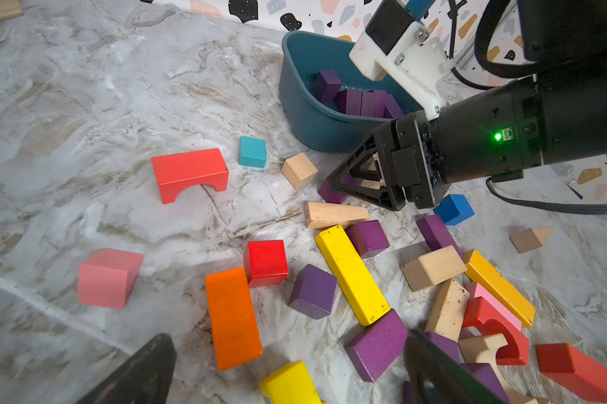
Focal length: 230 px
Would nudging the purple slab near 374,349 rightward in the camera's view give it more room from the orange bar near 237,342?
yes
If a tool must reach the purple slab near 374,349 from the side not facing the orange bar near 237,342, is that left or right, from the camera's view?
right
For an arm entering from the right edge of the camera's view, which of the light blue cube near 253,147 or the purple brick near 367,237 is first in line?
the purple brick
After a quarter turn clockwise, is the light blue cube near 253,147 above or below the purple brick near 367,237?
above
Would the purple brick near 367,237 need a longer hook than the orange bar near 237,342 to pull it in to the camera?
yes
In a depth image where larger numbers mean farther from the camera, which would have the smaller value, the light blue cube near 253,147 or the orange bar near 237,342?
the orange bar
